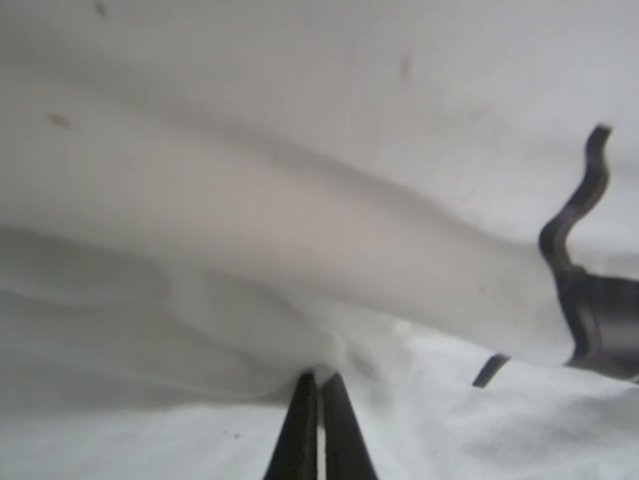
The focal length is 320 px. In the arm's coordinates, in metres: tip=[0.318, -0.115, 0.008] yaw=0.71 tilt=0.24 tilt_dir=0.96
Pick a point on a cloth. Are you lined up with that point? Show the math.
Cloth: pixel (310, 32)
Where the gripper would land: (319, 394)
Error right in the image ≈ -0.002 m
Error up in the image ≈ 0.089 m
Image right, in the arm's axes = (cos(yaw), sin(yaw)) = (cos(0.71), sin(0.71)) = (0.758, 0.652)
Image up, in the arm's axes = (-sin(yaw), cos(yaw)) = (-0.652, 0.758)
Move = error right × image right + error up × image up = -0.002 × (0.758, 0.652) + 0.089 × (-0.652, 0.758) = (-0.060, 0.066) m
Goal = tip + move = (0.318, -0.115) + (-0.060, 0.066) = (0.258, -0.049) m
Distance to move = √((-0.060)² + 0.066²) = 0.089 m
Lined up (within 0.02 m)? 0.089 ≥ 0.02, so no
